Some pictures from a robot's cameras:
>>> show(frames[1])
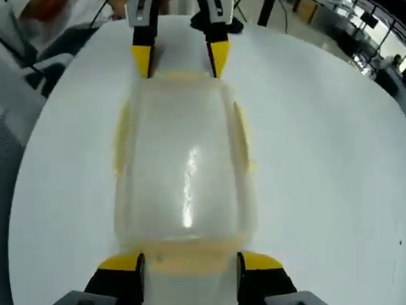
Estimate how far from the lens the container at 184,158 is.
15.7 cm.
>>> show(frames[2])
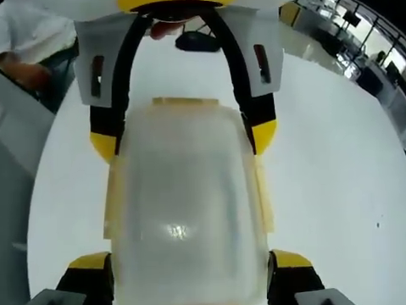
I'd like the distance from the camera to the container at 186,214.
15.7 cm.
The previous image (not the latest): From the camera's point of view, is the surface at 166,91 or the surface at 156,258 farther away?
The surface at 166,91.
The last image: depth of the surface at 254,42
8.1 cm.
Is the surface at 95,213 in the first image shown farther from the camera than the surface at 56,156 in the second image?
Nope.
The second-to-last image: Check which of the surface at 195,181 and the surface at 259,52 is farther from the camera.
The surface at 259,52.
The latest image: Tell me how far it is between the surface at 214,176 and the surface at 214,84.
18.3 cm.
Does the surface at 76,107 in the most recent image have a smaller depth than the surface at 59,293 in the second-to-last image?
Nope.
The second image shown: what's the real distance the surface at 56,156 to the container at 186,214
19.5 cm.
